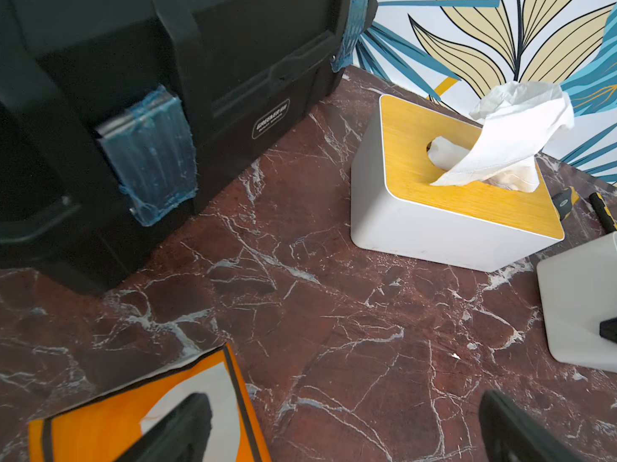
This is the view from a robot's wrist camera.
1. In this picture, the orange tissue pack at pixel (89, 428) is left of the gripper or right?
Left
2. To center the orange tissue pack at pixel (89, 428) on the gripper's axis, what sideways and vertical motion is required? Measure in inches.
Left 4.6 inches; down 1.7 inches
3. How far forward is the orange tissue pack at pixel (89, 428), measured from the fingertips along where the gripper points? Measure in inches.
0.7 inches
